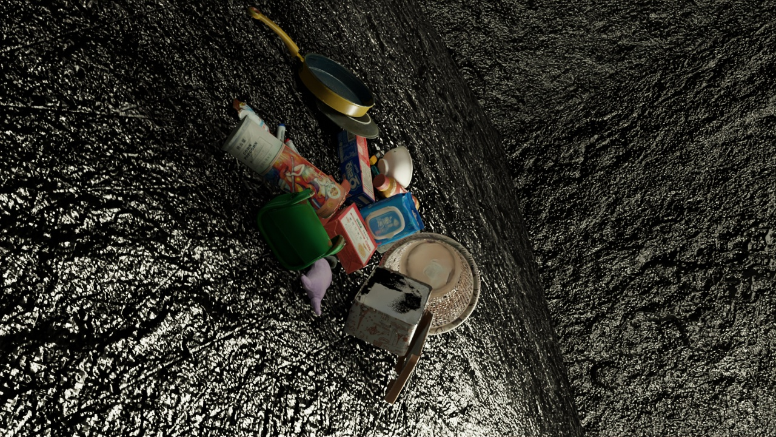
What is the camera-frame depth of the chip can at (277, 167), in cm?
96.1
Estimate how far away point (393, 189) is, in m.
1.465
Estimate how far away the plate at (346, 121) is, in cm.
136.0
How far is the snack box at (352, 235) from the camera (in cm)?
115.4
